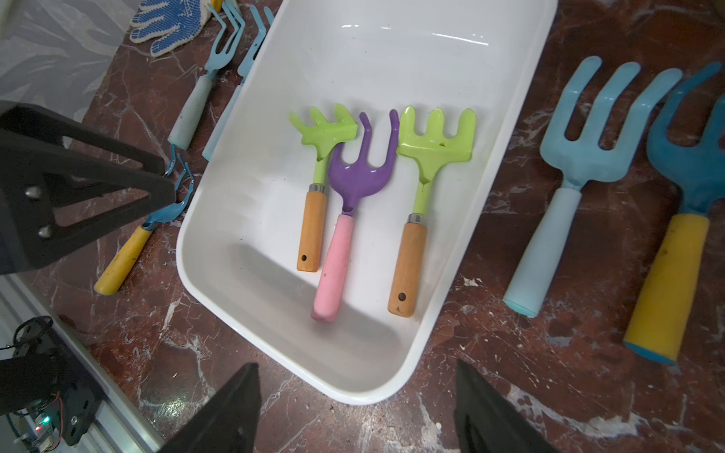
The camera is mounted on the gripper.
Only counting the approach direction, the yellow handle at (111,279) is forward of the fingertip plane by 216mm.
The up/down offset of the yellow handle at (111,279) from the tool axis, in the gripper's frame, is 125mm down.
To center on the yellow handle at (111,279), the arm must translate left.
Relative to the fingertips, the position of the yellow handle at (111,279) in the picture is higher.
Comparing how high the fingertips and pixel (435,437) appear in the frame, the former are higher.
